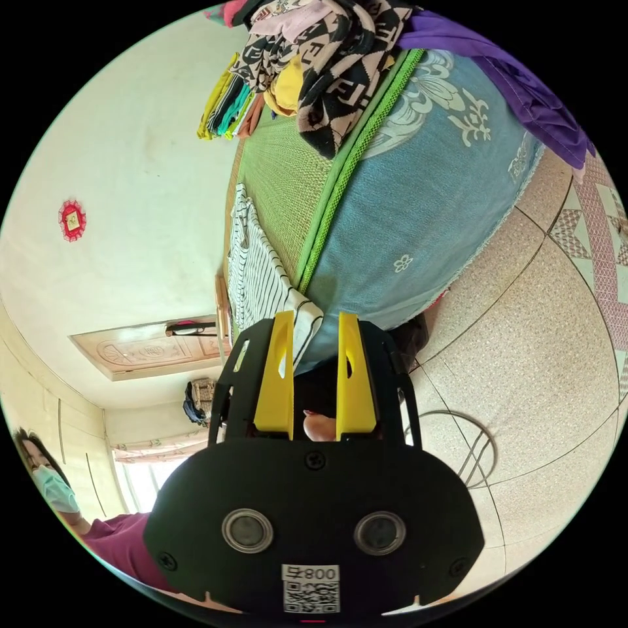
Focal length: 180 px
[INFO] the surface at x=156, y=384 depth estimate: 84 in
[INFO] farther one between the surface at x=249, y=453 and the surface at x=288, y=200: The surface at x=288, y=200
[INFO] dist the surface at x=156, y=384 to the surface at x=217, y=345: 55 in
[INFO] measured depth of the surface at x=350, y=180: 5 in
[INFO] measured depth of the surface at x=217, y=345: 87 in
